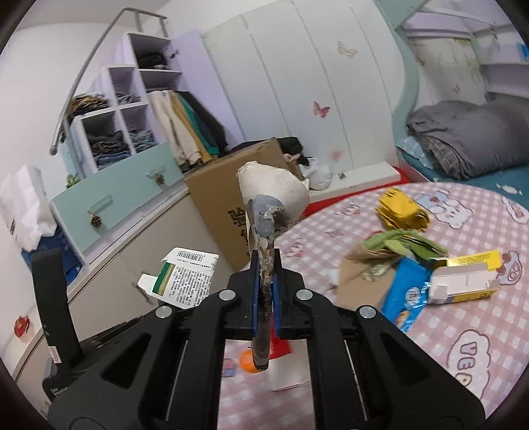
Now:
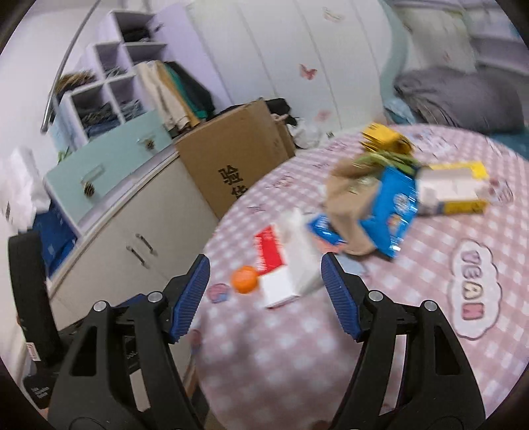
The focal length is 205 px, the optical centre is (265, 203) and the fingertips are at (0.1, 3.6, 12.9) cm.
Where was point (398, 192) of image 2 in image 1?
[412, 285]
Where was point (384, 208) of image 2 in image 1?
[394, 306]
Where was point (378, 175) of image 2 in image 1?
[393, 263]
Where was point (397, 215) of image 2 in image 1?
[407, 311]
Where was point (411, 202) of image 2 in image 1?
[422, 295]
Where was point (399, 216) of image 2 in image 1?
[409, 311]
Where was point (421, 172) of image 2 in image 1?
[437, 269]
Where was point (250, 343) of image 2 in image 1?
[254, 418]
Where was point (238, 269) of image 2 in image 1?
[245, 351]
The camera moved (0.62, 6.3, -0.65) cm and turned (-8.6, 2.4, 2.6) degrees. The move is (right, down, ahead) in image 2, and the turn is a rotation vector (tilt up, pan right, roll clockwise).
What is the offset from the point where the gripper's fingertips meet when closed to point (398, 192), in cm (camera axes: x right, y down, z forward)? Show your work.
Match in image 1: (412, 285)
Lens distortion: too large to triangulate
Depth by eye ≈ 17.7 cm
Right of the camera ≈ 13.6 cm
Down from the camera ≈ -1.2 cm
From the fingertips = (right, down, depth) − fingertips = (13.6, -1.2, 17.7) − (0.1, 3.6, 12.9) = (13.5, -4.8, 4.8) cm
Would closing now pinch that exact spot? no
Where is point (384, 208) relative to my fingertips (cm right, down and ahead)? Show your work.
Match in image 1: (394, 306)
Lens distortion: too large to triangulate
Depth by eye ≈ 17.0 cm
Right of the camera ≈ 11.2 cm
Down from the camera ≈ 0.5 cm
From the fingertips = (right, down, depth) − fingertips = (11.2, 0.5, 17.0) − (0.1, 3.6, 12.9) = (11.1, -3.1, 4.1) cm
Would closing now pinch that exact spot? no
